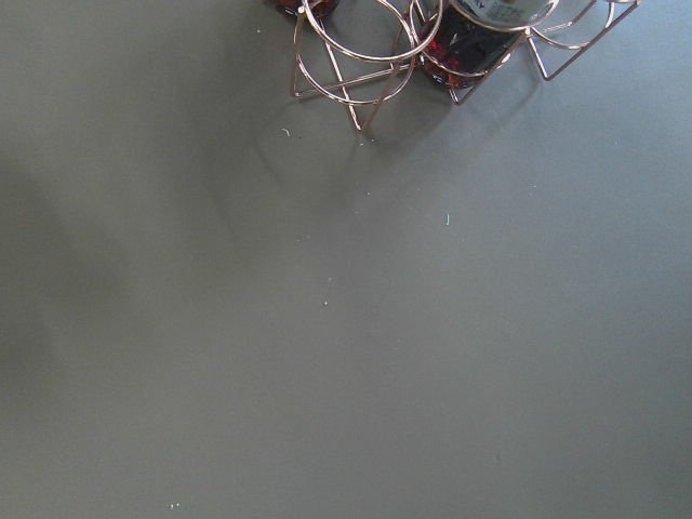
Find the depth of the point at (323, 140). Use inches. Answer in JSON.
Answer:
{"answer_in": 15.8}
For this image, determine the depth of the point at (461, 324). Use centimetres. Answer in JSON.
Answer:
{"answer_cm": 40.1}
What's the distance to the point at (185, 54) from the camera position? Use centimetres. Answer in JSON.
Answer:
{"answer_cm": 39.2}
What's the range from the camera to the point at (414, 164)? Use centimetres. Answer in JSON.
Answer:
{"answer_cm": 41.2}
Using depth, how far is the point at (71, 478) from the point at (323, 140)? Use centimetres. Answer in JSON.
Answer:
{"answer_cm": 30.4}
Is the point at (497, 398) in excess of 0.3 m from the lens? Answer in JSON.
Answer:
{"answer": true}
